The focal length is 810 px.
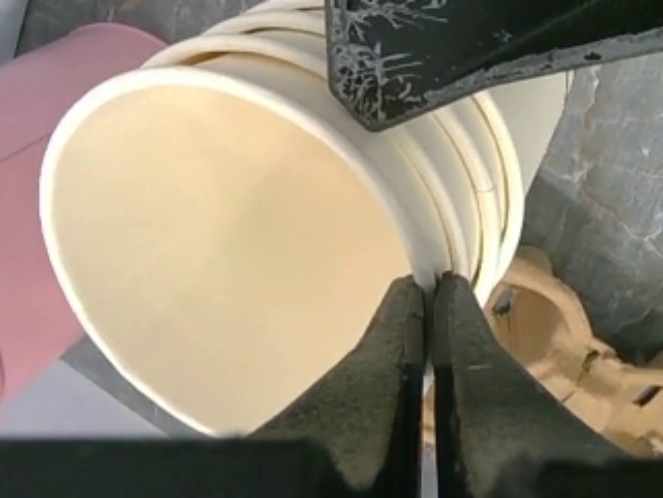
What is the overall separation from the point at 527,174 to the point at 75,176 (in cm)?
9.9

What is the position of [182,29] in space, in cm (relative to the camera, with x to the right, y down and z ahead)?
(-6.1, -9.1, 34.1)

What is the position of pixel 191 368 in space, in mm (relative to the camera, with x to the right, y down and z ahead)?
(-32, 27, 197)

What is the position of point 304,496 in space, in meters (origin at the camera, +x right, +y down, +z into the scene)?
(-0.001, 0.010, 0.035)

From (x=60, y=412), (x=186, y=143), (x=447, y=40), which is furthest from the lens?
(x=60, y=412)

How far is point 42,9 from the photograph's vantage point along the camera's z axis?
14.61 inches

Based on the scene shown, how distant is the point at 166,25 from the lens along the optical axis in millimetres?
343

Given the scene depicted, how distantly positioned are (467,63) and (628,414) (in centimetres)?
25.8

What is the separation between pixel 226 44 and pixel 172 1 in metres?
0.204

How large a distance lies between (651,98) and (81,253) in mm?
186

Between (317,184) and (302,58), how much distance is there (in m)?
0.060

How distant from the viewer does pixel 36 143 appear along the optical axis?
0.943 feet

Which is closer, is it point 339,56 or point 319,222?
point 339,56

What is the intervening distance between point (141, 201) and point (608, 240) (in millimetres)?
184

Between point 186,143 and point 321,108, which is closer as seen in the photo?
point 321,108

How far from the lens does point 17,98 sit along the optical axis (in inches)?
11.83

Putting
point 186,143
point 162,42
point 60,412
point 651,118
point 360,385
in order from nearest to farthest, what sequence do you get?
point 360,385
point 186,143
point 651,118
point 162,42
point 60,412

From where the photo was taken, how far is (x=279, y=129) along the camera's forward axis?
7.67 inches

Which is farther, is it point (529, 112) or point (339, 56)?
point (529, 112)

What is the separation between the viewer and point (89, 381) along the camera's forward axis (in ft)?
1.690

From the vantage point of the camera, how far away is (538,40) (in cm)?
10.5

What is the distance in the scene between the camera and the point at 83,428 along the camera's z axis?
1.817 feet

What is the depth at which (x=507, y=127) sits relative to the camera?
6.72 inches
